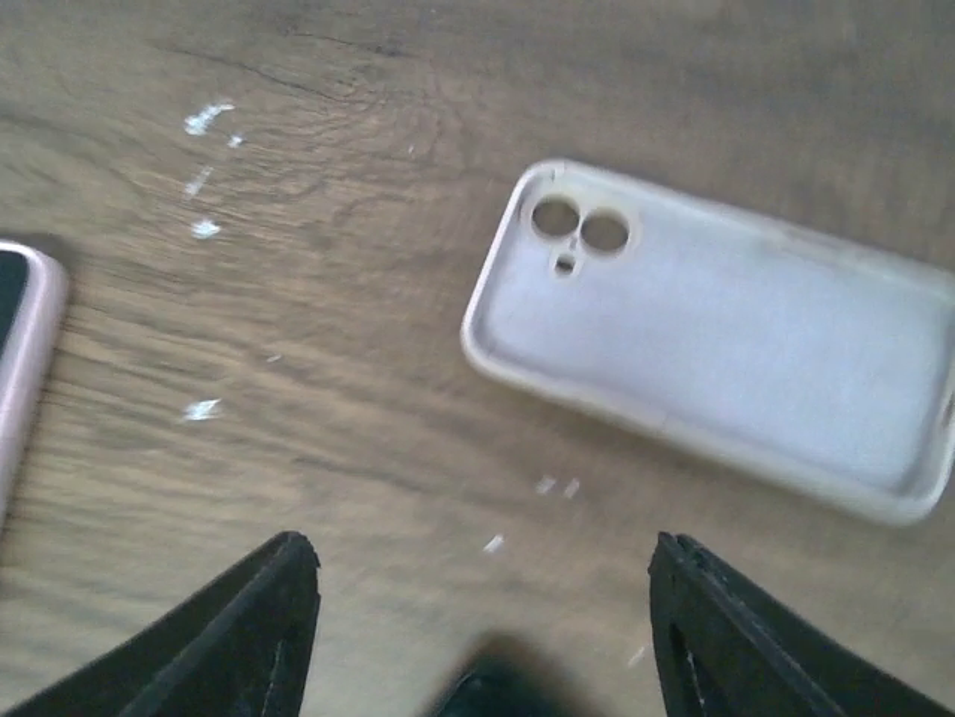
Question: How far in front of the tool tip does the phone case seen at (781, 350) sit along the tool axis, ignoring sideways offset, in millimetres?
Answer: About 99 millimetres along the axis.

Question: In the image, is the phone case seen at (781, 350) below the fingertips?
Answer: No.

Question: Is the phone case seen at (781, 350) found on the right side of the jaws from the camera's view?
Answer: Yes

